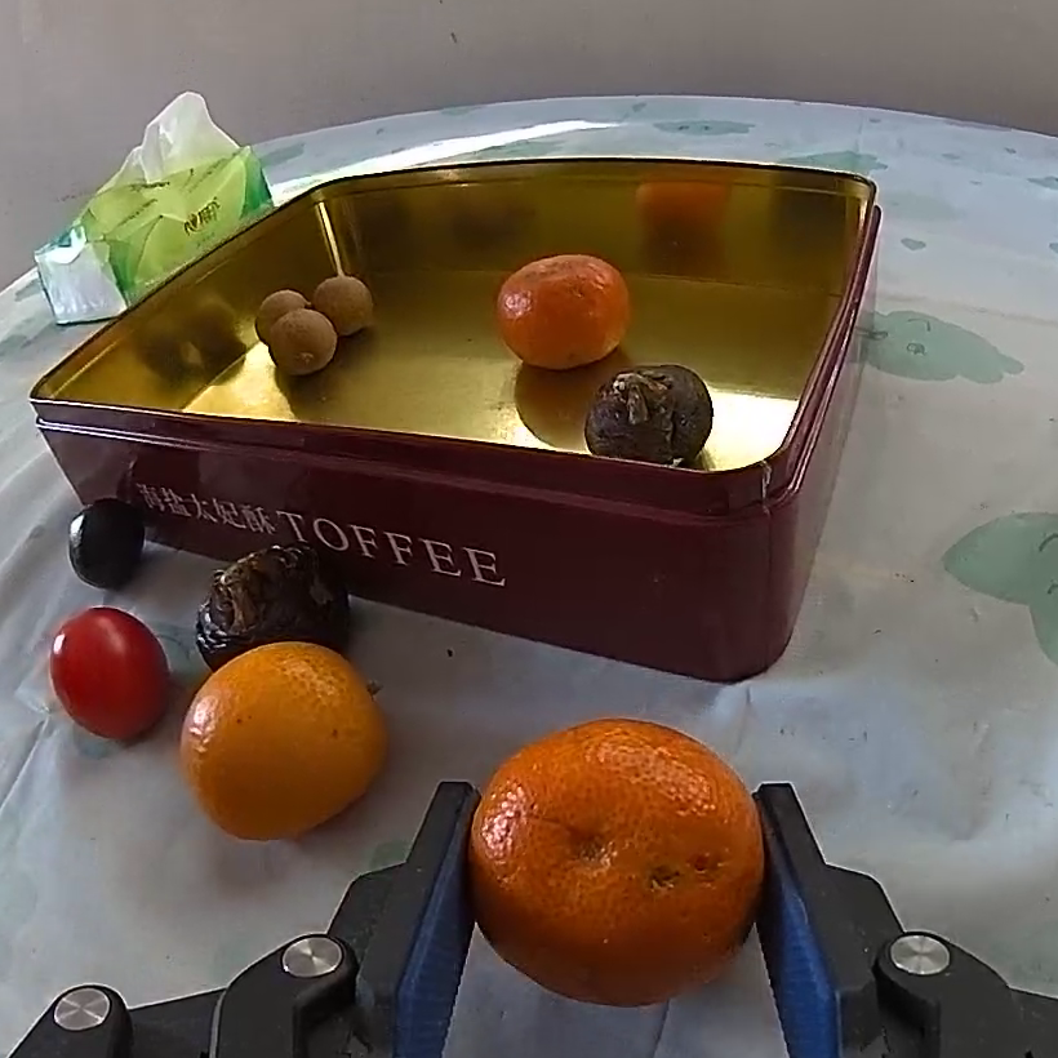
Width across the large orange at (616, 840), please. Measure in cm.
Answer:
3.9 cm
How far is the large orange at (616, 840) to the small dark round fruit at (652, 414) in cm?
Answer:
12.4 cm
